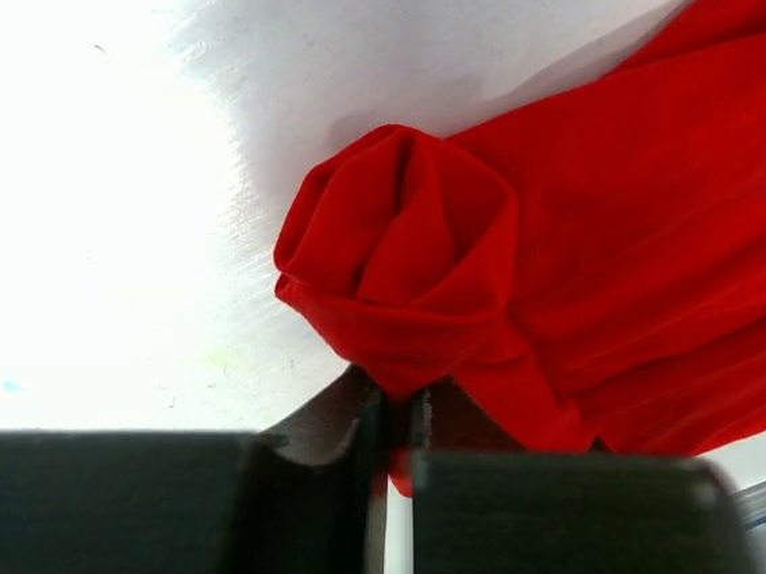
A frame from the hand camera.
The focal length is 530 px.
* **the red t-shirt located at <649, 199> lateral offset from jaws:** Right by 6.0 cm.
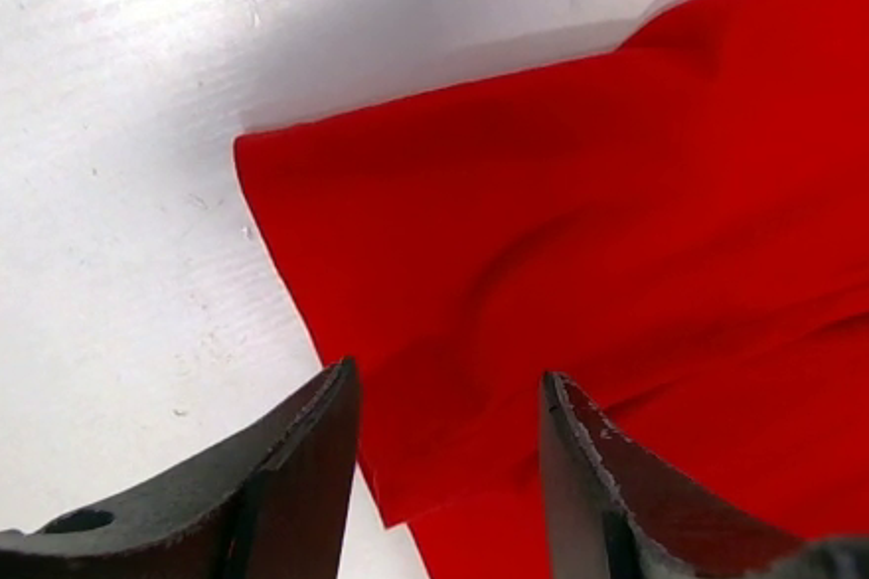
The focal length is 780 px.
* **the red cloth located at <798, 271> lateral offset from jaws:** Right by 10.5 cm.
